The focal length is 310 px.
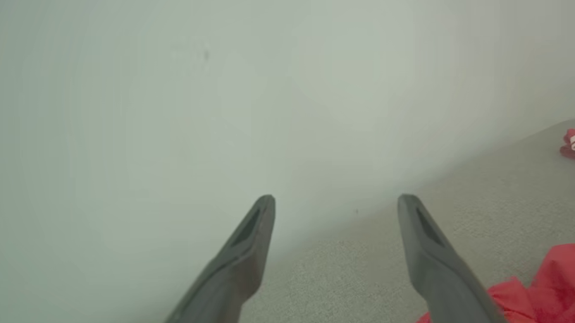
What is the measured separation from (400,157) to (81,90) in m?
0.510

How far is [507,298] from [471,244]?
133mm

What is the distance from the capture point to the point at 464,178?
44.1 centimetres

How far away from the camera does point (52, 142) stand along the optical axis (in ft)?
1.372

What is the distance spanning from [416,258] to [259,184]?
1.455ft

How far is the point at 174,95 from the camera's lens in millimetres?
445

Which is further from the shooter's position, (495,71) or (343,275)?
(495,71)

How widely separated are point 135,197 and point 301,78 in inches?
11.78

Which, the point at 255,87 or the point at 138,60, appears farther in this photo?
the point at 255,87

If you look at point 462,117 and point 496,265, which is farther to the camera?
point 462,117

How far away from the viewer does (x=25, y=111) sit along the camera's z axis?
0.402 meters

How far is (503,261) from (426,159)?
35.6cm

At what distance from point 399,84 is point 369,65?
7.2cm

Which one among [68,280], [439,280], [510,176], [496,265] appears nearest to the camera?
[439,280]

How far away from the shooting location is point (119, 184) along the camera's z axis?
454mm

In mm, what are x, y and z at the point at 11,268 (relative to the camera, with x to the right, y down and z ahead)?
(-377, 146, 440)

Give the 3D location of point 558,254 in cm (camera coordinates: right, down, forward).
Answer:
(21.4, 7.2, 20.3)

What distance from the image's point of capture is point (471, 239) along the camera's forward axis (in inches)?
12.61

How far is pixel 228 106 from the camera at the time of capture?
0.469m

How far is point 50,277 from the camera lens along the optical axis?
1.504ft

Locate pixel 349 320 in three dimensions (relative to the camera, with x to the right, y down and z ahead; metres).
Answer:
(0.059, 0.154, 0.276)

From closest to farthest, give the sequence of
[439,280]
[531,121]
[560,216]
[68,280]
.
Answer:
[439,280], [560,216], [68,280], [531,121]

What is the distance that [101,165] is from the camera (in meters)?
0.441
